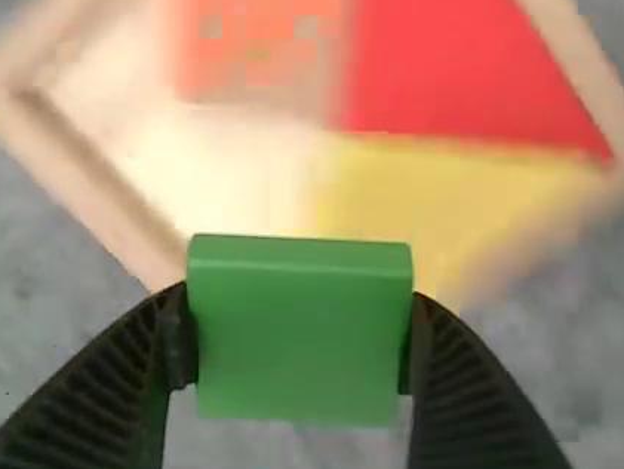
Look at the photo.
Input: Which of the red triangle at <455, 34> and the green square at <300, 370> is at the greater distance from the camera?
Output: the red triangle
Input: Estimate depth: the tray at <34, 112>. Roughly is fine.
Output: 155 mm
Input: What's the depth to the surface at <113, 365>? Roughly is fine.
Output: 102 mm
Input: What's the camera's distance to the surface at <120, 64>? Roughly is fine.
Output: 154 mm
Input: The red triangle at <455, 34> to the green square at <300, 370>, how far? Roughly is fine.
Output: 81 mm
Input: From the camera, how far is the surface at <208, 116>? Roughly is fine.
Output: 160 mm
